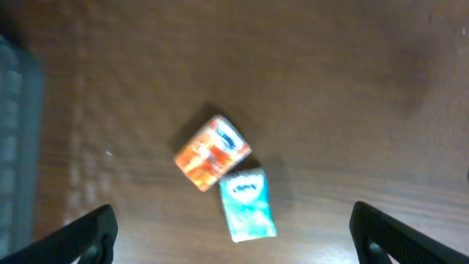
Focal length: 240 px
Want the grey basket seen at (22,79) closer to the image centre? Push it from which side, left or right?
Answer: Left.
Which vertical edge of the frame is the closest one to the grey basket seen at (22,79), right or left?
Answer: Left.
